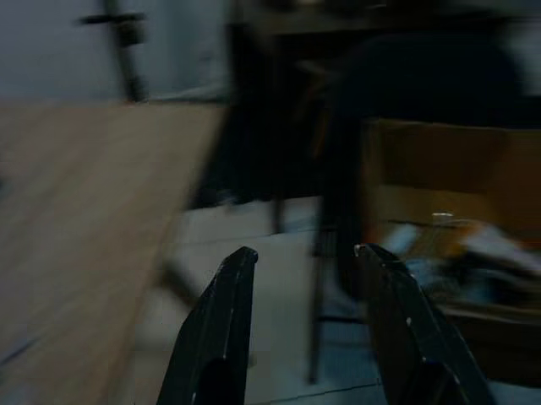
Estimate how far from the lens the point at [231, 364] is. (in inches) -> 2.7 inches
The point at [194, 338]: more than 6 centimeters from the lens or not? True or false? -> true
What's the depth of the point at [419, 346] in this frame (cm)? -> 6.8 centimeters
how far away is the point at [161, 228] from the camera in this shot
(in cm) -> 32.7 centimeters
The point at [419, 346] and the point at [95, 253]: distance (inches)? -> 12.1 inches
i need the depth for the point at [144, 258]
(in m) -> 0.300 meters
